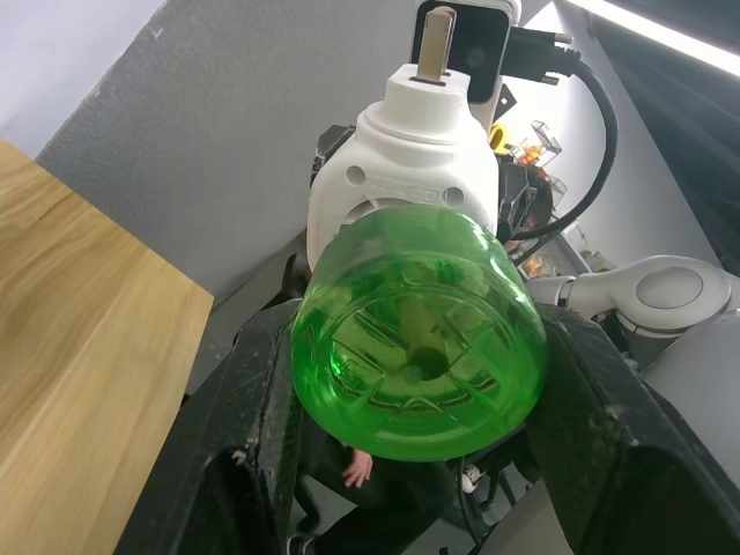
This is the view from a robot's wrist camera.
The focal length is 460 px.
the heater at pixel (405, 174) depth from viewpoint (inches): 4.5
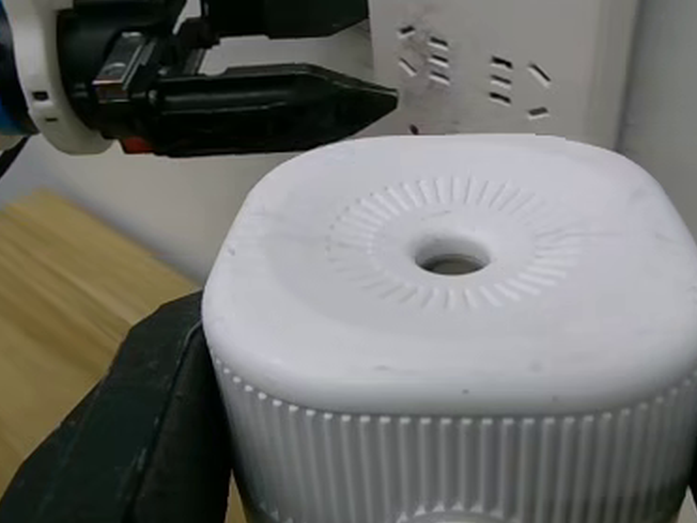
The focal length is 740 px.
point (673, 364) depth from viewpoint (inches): 2.6
